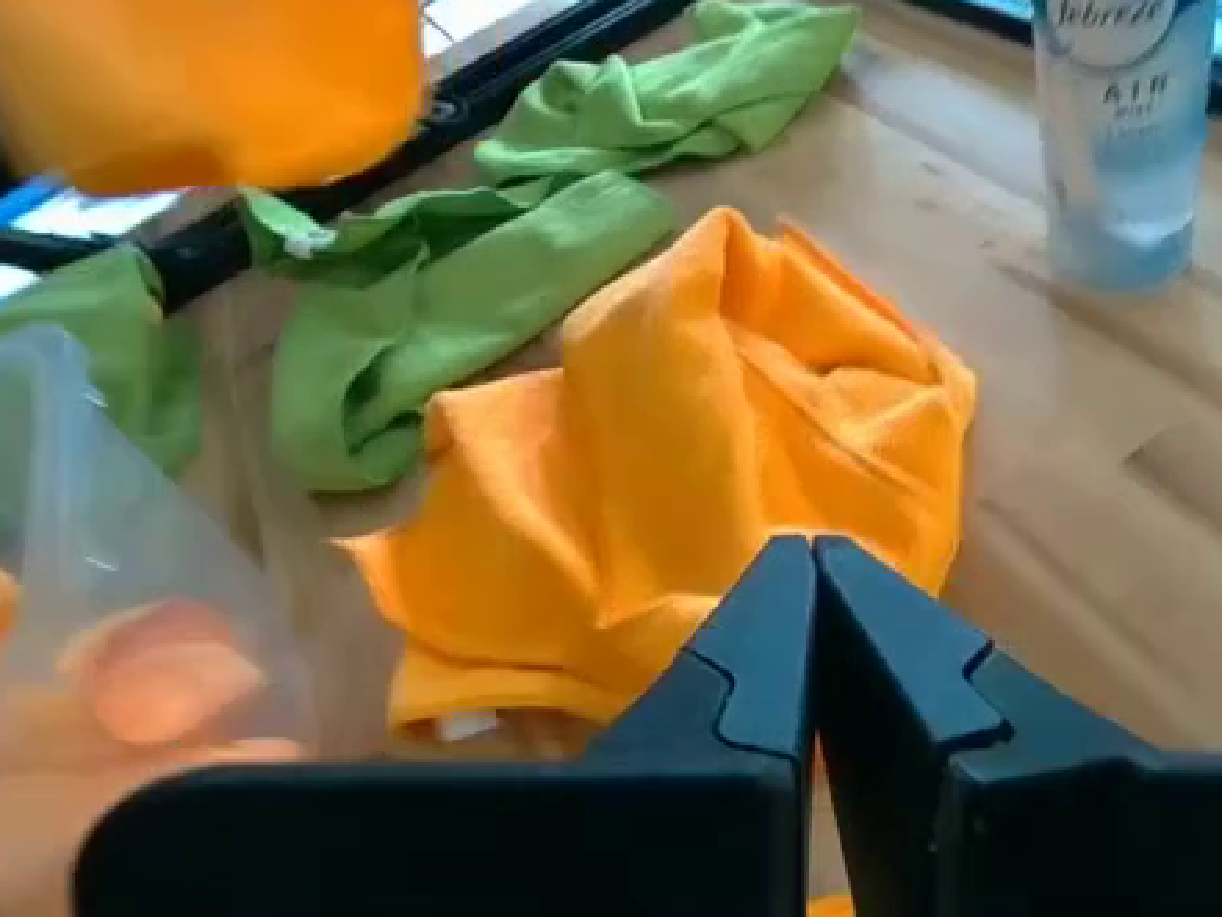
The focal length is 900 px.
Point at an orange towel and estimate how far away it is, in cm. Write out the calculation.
Position in the image: (752, 408)
Edge pixels: (370, 578), (948, 353)
Span in the image = √((948 − 370)² + (578 − 353)²) = 620 px
True span ≈ 25.5 cm
Distance = focal length × true span ÷ span in the image = 900 × 25.5 ÷ 620 = 37.0 cm
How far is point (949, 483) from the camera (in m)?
0.322
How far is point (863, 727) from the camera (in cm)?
8.0
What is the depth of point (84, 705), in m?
0.239
